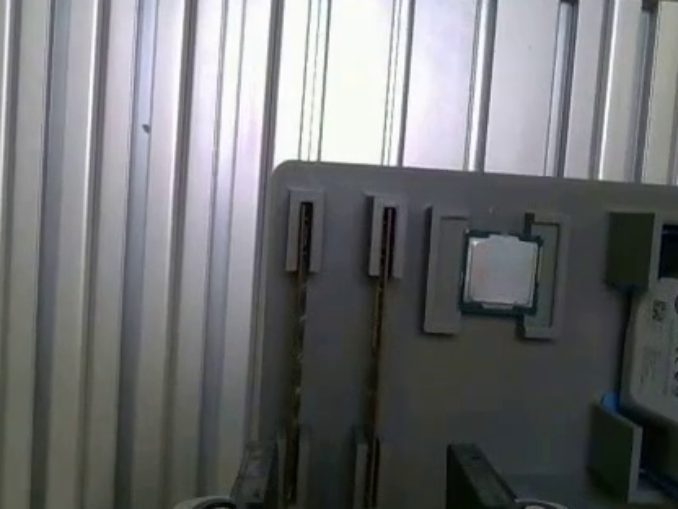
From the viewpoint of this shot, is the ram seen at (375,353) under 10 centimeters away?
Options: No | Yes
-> No
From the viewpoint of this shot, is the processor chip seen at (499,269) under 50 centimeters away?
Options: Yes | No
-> Yes
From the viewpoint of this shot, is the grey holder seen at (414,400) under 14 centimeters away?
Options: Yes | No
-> No
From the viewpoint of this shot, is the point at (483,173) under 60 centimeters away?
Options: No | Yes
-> Yes
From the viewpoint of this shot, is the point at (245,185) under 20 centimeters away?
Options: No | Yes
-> No
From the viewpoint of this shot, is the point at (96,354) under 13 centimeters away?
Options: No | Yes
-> No
